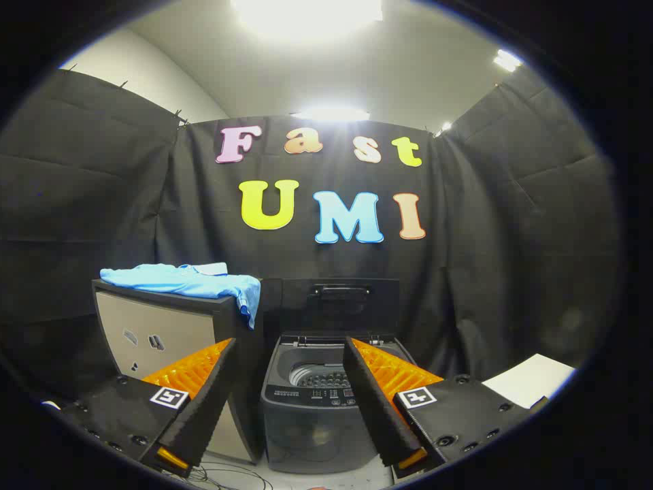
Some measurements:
Depth estimate for the cabinet at (x=154, y=333), please. Measure in centimetres.
Answer: 31.9 centimeters.
For this image, determine the depth of the point at (x=276, y=215). Measure in centimetres.
Answer: 113.4 centimeters.
Give me the range from the camera to the point at (x=299, y=252). Measure in centimetres.
Answer: 109.8 centimeters.
